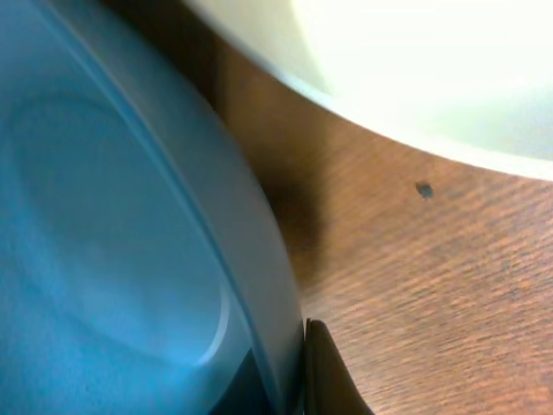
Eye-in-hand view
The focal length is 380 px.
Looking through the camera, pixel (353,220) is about 126 millimeters away.
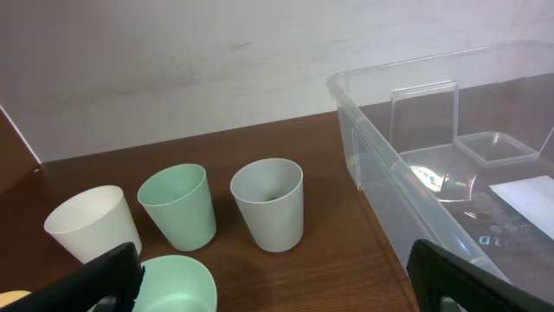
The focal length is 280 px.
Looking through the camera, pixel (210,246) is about 339 millimeters away.
